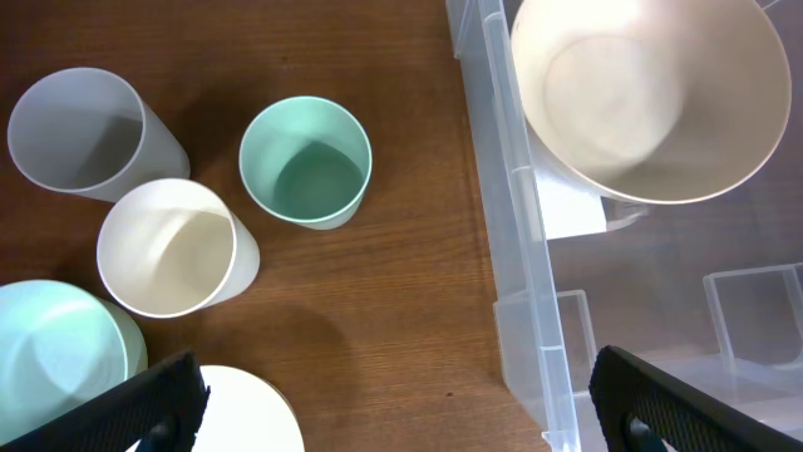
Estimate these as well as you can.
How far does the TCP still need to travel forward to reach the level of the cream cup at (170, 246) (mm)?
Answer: 176 millimeters
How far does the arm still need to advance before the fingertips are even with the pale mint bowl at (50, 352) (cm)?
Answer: 14.7 centimeters
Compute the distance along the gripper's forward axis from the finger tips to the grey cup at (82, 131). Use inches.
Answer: 8.0 inches
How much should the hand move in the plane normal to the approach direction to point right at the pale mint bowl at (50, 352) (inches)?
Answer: left by 9.8 inches, down by 5.3 inches
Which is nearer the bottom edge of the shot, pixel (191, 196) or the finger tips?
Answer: the finger tips
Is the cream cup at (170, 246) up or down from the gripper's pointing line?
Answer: down
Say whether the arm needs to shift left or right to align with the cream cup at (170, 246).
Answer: left
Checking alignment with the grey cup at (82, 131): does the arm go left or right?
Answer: left
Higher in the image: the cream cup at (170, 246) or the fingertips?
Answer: the cream cup at (170, 246)
